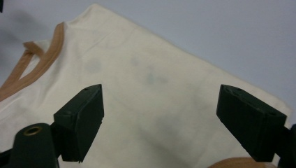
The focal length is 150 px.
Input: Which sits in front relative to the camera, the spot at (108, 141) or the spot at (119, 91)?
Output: the spot at (108, 141)
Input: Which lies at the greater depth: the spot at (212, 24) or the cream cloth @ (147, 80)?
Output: the spot at (212, 24)
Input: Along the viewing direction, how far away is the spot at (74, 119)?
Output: 0.062 meters
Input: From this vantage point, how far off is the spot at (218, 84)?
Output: 0.169 meters
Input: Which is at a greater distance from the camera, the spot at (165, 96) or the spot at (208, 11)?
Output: the spot at (208, 11)
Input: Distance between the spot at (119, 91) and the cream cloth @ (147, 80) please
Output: 0.034 meters
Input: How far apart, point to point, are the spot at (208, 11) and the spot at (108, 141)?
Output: 0.232 meters
